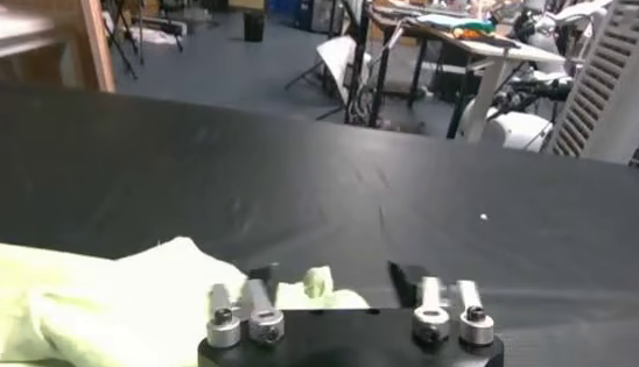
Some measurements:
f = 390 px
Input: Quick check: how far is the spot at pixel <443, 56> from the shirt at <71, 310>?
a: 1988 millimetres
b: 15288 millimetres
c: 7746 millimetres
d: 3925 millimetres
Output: d: 3925 millimetres
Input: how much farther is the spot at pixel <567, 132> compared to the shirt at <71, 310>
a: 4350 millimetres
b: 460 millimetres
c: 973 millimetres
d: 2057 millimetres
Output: c: 973 millimetres
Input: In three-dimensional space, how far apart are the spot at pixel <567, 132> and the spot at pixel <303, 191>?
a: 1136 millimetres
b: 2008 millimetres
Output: a: 1136 millimetres
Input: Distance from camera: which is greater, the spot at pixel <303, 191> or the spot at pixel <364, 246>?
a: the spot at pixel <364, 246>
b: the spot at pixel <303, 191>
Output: b: the spot at pixel <303, 191>
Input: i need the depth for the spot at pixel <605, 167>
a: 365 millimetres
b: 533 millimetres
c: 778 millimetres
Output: b: 533 millimetres
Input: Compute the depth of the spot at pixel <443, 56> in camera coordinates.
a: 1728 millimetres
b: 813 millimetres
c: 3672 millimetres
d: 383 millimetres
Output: c: 3672 millimetres
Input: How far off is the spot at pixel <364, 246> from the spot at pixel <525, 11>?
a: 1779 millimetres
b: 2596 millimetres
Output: b: 2596 millimetres
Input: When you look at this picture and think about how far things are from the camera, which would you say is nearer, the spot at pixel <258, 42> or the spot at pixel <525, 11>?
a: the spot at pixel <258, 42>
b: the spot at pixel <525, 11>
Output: b: the spot at pixel <525, 11>
